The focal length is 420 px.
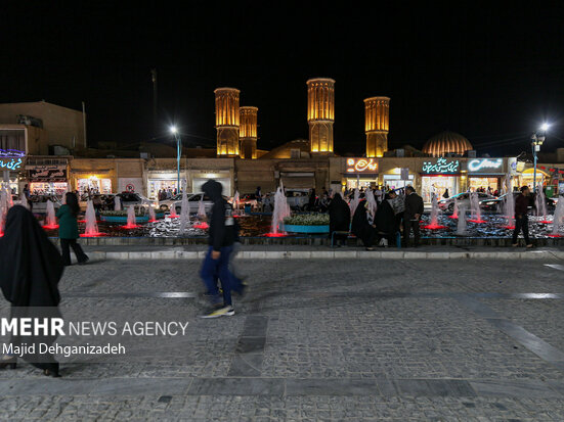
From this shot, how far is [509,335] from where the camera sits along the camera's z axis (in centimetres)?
474

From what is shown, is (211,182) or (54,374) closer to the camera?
(54,374)

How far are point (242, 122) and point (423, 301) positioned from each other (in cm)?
4825

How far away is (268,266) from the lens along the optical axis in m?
9.22

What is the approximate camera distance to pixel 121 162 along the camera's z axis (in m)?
36.1

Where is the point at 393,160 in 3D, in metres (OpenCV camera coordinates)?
(9.56, -4.30, 36.22)

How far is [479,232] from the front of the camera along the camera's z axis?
48.4ft

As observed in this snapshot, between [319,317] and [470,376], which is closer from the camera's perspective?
[470,376]

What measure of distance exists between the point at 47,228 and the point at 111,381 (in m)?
14.6

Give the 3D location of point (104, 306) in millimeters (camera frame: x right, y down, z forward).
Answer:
(-2482, 1334, 5949)

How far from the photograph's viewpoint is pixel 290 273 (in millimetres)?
8366

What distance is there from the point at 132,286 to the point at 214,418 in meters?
4.69

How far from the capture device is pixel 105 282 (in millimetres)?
7515

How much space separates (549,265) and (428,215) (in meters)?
15.0

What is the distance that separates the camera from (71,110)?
42.9 metres

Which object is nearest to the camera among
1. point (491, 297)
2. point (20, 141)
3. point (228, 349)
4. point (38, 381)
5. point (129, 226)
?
point (38, 381)

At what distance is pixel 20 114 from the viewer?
3745 centimetres

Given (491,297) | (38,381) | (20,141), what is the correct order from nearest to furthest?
(38,381) → (491,297) → (20,141)

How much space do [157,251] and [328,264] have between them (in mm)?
4163

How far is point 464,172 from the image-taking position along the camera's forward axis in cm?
3606

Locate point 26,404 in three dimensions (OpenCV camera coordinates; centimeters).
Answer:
(-194, 147, 322)

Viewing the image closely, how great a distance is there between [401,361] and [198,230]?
485 inches

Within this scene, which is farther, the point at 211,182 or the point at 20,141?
the point at 20,141
